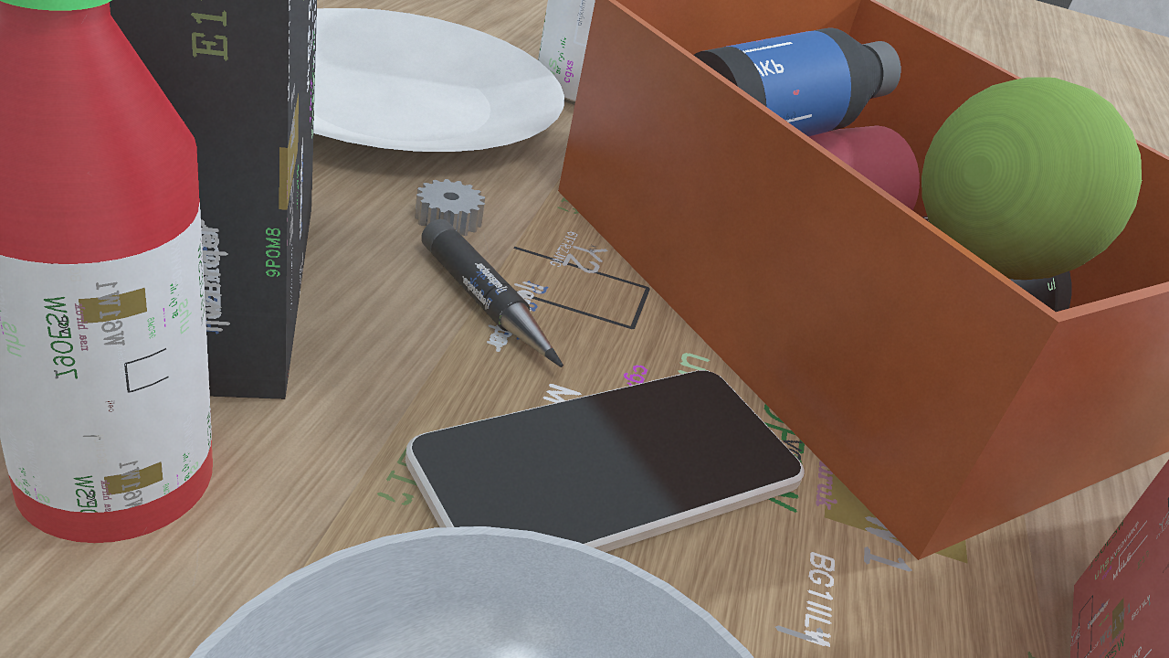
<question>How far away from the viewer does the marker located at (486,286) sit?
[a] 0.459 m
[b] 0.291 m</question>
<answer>a</answer>
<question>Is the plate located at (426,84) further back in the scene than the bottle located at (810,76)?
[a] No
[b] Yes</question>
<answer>b</answer>
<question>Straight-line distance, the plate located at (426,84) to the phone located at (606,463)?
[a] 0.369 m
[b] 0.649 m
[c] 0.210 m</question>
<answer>a</answer>
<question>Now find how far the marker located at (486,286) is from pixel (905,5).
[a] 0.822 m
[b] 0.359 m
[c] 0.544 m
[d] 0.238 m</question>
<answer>a</answer>
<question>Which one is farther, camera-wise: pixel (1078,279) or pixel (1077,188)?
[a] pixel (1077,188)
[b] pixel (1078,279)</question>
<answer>b</answer>
